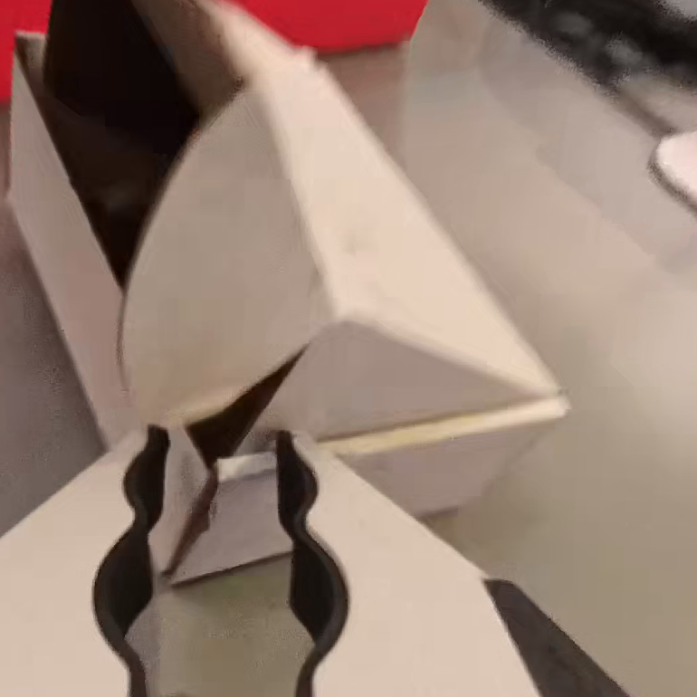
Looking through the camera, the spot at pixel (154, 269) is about 0.136 m away.
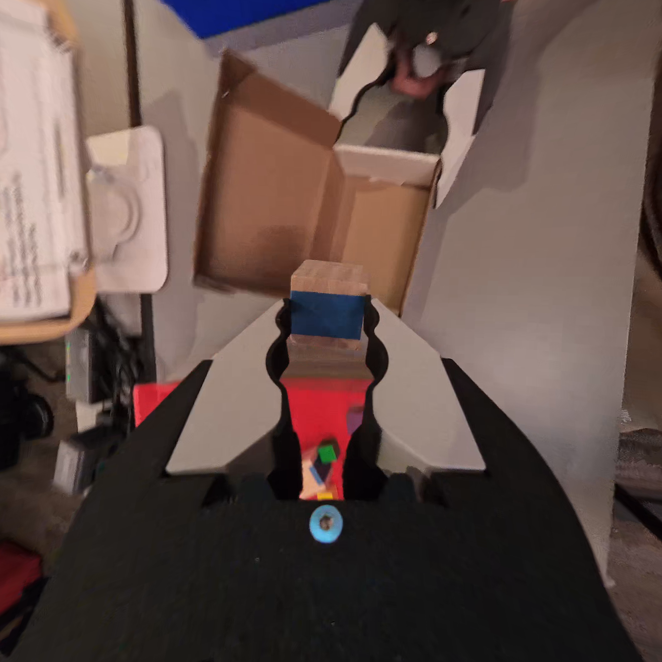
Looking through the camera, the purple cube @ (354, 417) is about 0.322 m away.
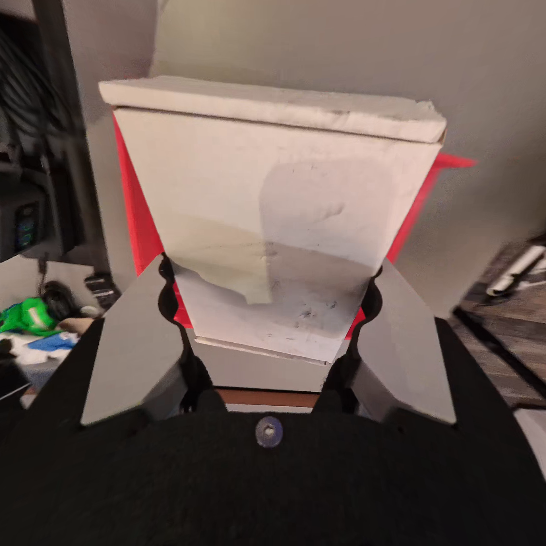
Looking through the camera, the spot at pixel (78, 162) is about 0.264 m away.
